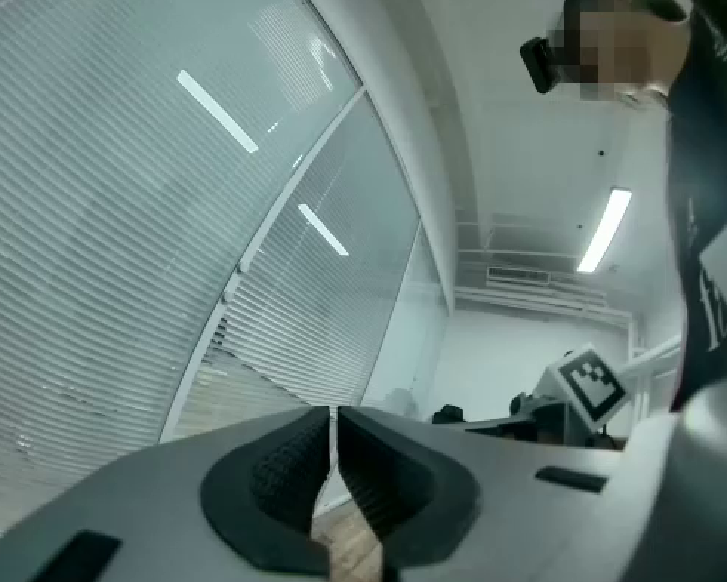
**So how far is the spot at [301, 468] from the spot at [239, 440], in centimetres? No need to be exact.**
3 centimetres

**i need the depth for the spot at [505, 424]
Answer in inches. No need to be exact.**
5 inches

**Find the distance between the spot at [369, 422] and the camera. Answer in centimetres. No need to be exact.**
8 centimetres

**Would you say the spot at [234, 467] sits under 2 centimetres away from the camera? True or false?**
False

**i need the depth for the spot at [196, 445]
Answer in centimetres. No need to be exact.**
5 centimetres

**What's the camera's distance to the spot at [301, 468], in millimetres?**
72 millimetres

